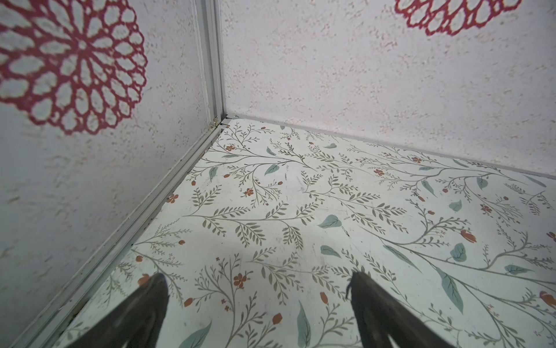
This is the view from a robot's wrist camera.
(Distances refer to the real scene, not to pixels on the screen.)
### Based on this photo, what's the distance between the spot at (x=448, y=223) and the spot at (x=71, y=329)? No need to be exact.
about 0.43 m

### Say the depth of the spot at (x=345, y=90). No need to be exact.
about 0.39 m

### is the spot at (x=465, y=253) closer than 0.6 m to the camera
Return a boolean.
true

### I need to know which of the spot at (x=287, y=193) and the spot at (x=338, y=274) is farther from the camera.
the spot at (x=287, y=193)

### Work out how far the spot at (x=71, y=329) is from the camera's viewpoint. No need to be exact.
about 0.17 m

